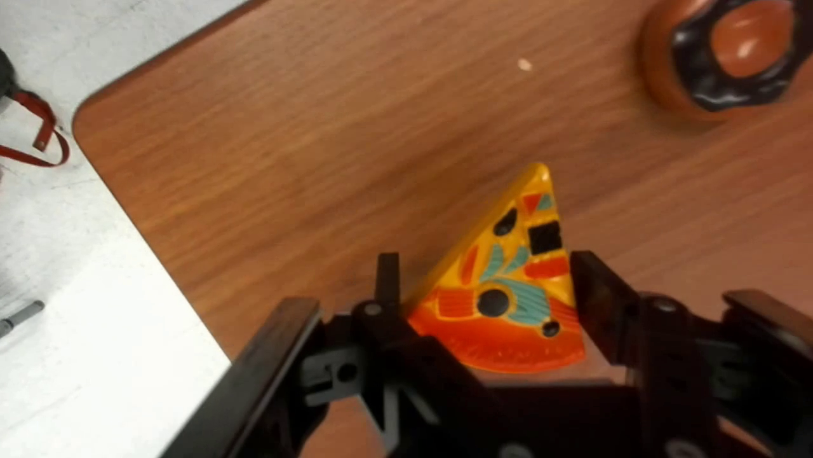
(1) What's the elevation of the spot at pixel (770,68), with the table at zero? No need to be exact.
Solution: Its height is 0.03 m.
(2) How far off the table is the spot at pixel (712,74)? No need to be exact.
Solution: It's 0.03 m up.
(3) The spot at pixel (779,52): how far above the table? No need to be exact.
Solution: Its height is 0.03 m.
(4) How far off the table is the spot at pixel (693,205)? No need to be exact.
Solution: Its height is 0.00 m.
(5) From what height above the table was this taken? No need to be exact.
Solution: It's 0.21 m up.
